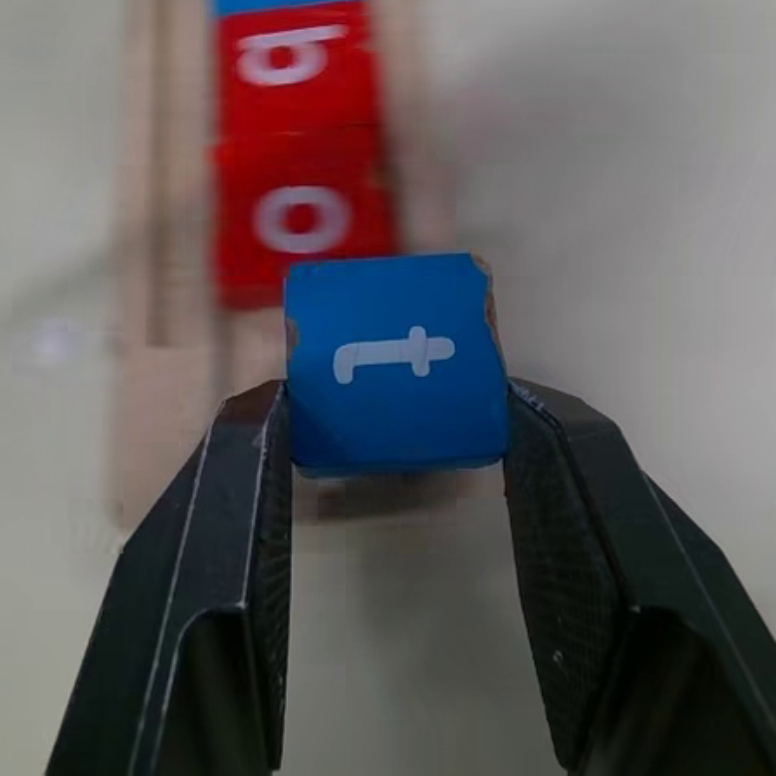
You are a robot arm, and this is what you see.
The physical width of the blue tile near (398, 381) comes out to 2.9 cm.
